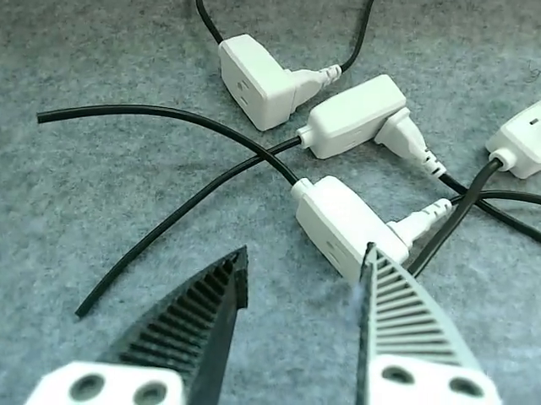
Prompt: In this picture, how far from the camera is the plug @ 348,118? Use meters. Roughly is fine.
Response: 0.18 m.

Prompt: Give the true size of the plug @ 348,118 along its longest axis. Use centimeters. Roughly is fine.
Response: 6 cm.

